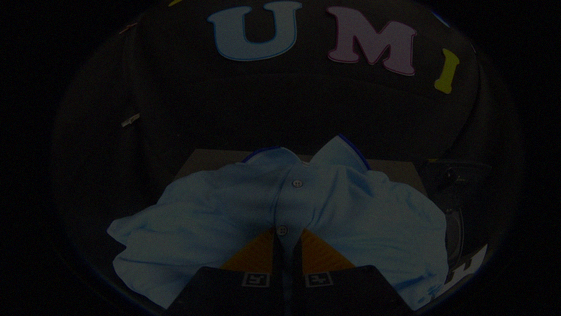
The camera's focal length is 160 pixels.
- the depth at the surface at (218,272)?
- 6.2 centimetres.
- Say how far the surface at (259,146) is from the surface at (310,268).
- 71.8 centimetres
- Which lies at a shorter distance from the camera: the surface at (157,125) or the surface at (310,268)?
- Closer: the surface at (310,268)
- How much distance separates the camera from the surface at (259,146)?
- Approximately 77.0 centimetres.
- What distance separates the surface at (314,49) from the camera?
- 43.7 centimetres or so.
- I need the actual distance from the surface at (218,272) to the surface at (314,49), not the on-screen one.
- Looks like 64.4 centimetres.
